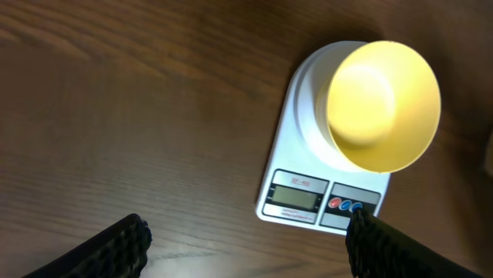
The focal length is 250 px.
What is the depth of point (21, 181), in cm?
23.9
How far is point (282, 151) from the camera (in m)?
0.271
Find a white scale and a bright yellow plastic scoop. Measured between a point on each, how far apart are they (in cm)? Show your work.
White scale: pixel (316, 186), depth ≈ 28.5 cm
Bright yellow plastic scoop: pixel (382, 110), depth ≈ 27.3 cm
Gap in the image plane ≈ 11.0 cm
Depth gap = 28.5 - 27.3 = 1.2 cm
Total distance = sqrt(gap in the image plane^2 + depth gap^2) = sqrt(11.0^2 + 1.2^2) = 11.1 cm
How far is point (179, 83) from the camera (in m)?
0.265
